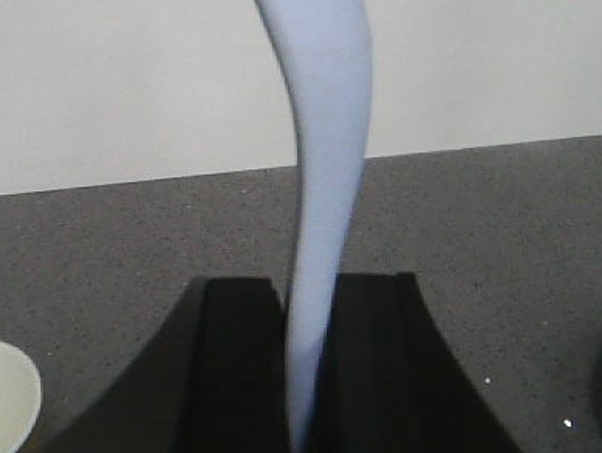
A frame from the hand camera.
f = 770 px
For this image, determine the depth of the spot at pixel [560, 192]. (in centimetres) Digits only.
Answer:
72.9
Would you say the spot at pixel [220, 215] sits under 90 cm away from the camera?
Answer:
yep
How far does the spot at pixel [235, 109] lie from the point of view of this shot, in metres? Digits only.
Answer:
0.705
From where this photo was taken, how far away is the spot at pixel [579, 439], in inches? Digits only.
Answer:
19.7
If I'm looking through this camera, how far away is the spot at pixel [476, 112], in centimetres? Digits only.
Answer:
76.9
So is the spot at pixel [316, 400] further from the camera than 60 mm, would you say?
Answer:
yep
